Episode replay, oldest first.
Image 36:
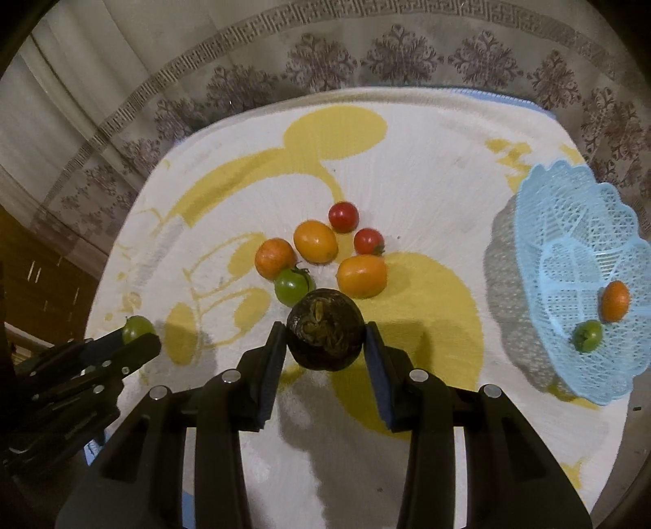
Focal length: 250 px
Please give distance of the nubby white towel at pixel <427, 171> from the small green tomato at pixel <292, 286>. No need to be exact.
19 centimeters
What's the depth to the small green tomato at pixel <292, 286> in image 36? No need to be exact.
21 centimeters
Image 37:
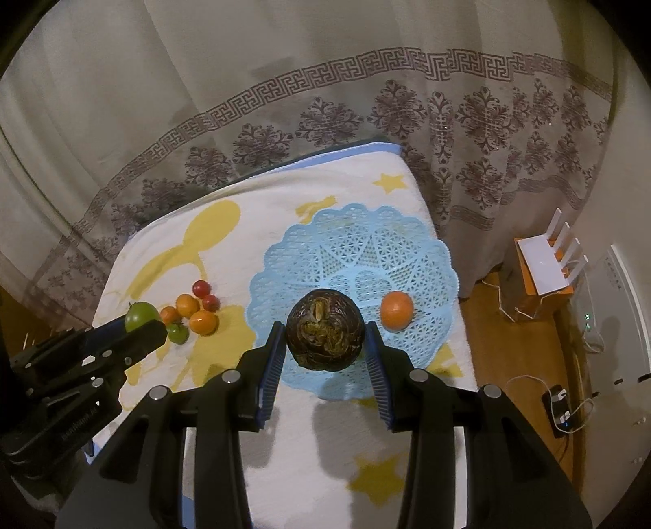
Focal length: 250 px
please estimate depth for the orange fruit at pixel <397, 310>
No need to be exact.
23 centimeters
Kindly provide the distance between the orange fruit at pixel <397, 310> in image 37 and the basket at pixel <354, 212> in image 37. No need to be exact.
13 centimeters
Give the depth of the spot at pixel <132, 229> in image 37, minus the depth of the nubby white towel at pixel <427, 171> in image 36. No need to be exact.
42 centimeters
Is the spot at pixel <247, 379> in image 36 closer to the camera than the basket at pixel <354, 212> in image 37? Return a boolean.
true
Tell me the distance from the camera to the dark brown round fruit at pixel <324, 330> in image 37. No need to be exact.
11 centimeters
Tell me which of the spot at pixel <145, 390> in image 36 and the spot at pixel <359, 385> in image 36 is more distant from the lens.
the spot at pixel <145, 390> in image 36
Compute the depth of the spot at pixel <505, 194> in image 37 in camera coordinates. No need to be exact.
55 centimeters
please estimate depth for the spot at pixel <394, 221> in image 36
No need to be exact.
23 centimeters
